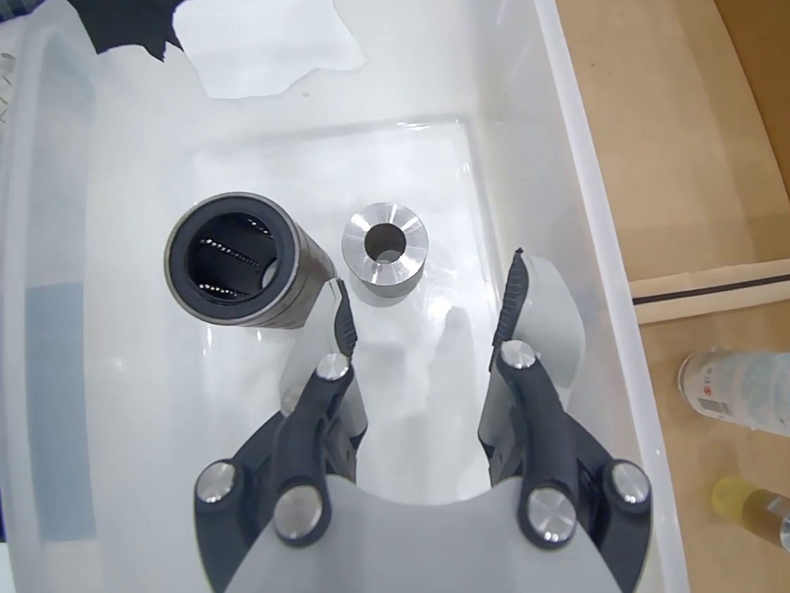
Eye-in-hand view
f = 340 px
is the small silver metal bushing more than 7 cm across
Write 1 for yes and 0 for no.
0
Please state how far the small silver metal bushing at pixel 384,250 has to travel left/right, up/down and forward/back, in directions relative to the camera, to get to the larger black-bored linear bearing at pixel 235,270.
6.4 cm left; 1.0 cm down; 1.3 cm back.
